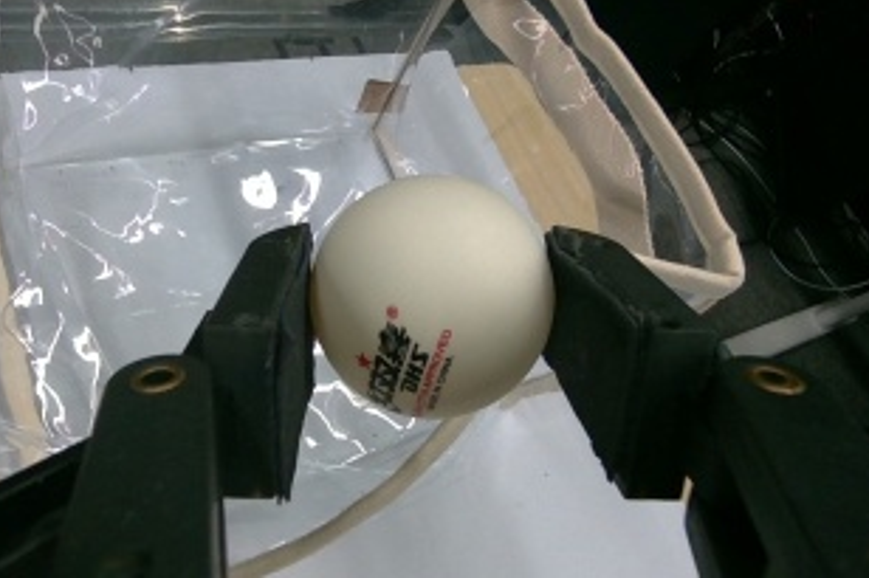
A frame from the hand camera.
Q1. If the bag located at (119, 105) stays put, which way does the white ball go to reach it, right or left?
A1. left

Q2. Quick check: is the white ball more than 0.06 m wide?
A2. Nope

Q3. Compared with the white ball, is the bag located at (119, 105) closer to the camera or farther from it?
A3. farther

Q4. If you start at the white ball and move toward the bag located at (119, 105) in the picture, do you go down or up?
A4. up

